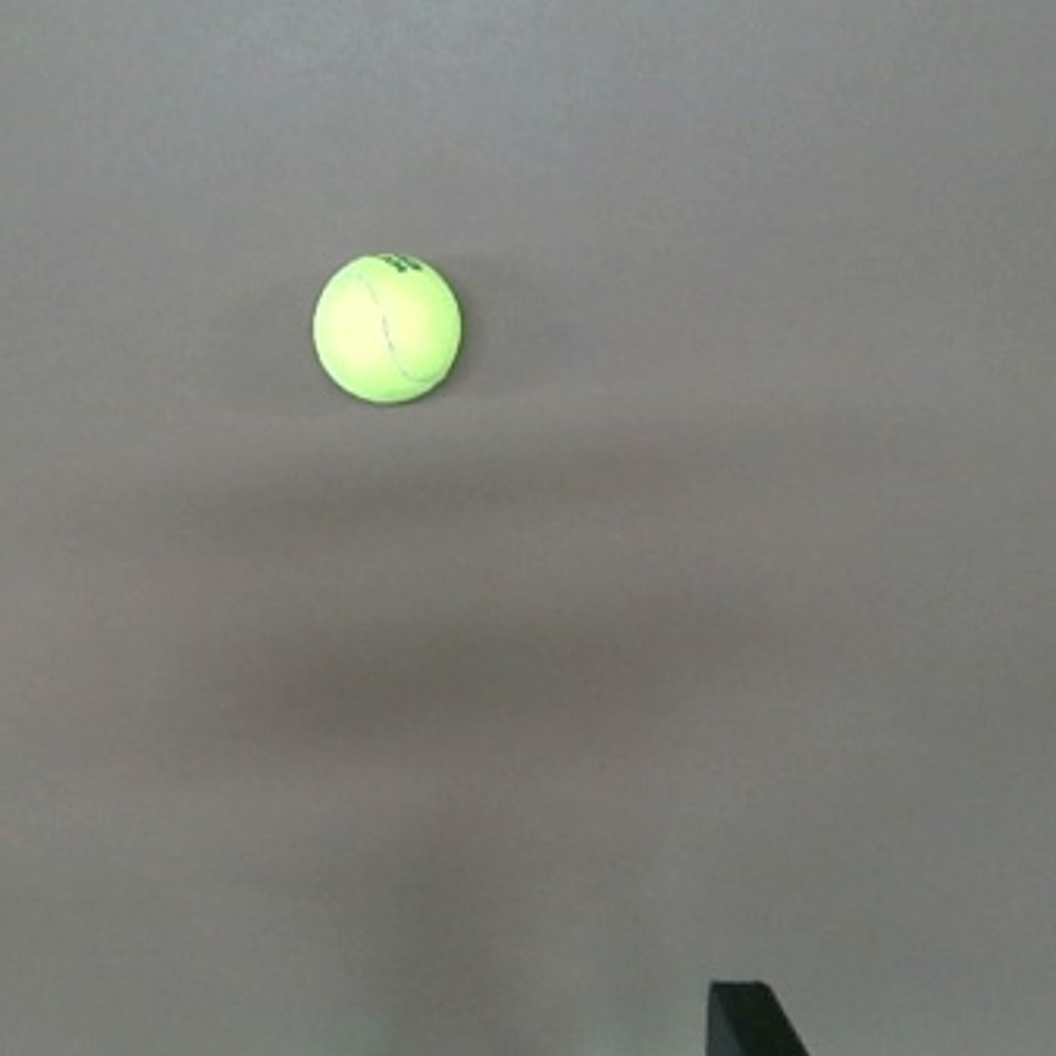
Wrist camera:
Does the yellow-green tennis ball surpass 5.4 inches in width?
Answer:
no
